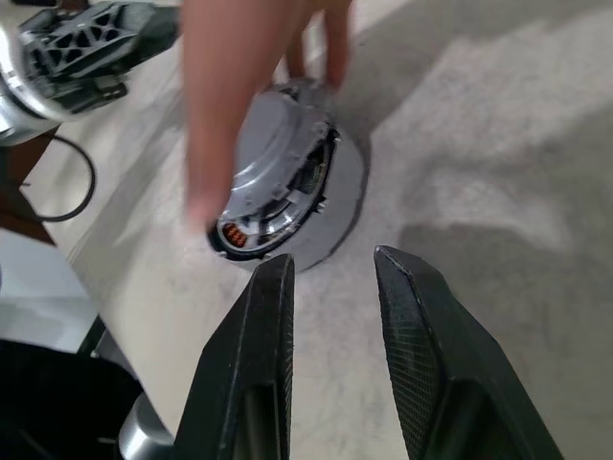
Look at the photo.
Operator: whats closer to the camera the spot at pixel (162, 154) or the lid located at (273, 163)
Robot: Out of the spot at pixel (162, 154) and the lid located at (273, 163), closest to the camera is the lid located at (273, 163).
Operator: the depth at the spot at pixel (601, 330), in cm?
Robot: The depth of the spot at pixel (601, 330) is 11.1 cm.
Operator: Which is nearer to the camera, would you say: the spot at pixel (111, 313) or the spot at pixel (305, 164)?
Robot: Between the spot at pixel (111, 313) and the spot at pixel (305, 164), the one closer to the camera is the spot at pixel (305, 164).
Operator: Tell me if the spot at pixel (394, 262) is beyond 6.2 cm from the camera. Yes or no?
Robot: yes
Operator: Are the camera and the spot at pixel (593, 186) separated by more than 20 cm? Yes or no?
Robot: no
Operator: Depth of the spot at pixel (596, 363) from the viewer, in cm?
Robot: The spot at pixel (596, 363) appears at a camera distance of 10.9 cm.
